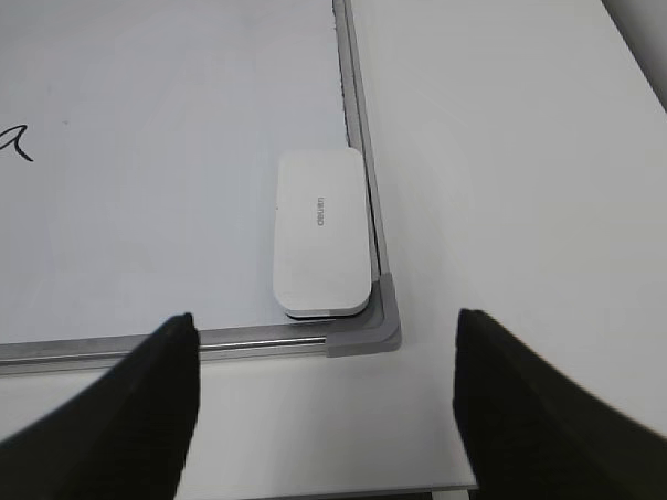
Between pixel column 507, row 389 and the blackboard seen at column 194, row 178, which is nearer the lens?
(A) the blackboard seen at column 194, row 178
(B) pixel column 507, row 389
-> B
As seen in the photo, which lies farther from the camera: the eraser seen at column 321, row 234 or pixel column 496, row 327?
(A) the eraser seen at column 321, row 234
(B) pixel column 496, row 327
-> A
Say how far the eraser seen at column 321, row 234 is from pixel column 507, row 389.
(A) 26cm
(B) 55cm
-> A
i need the depth for pixel column 296, row 135
(A) 25cm
(B) 43cm
-> B
dist the blackboard seen at column 194, row 178 to pixel column 633, row 195?
(A) 32cm
(B) 50cm
-> A
what's the gap in depth from pixel column 239, row 380 to pixel column 633, row 195
(A) 10cm
(B) 6cm
-> B
what depth is pixel column 141, row 376 at
(A) 17cm
(B) 5cm
(C) 32cm
(D) 9cm
-> D
How far does pixel column 34, row 417 lie from the point of view of this shot?
(A) 32cm
(B) 17cm
-> A
